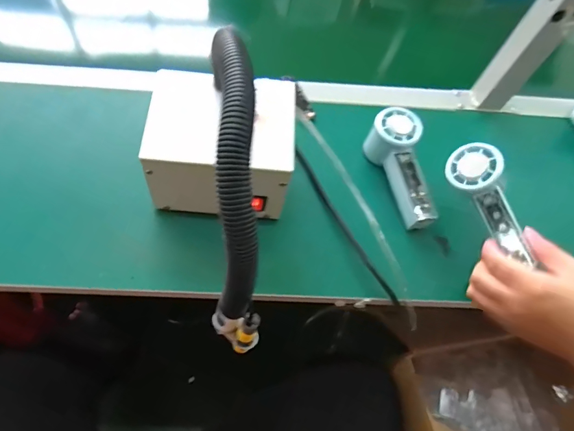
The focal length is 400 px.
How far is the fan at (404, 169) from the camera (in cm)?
50.0
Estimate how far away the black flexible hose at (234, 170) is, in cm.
35.6
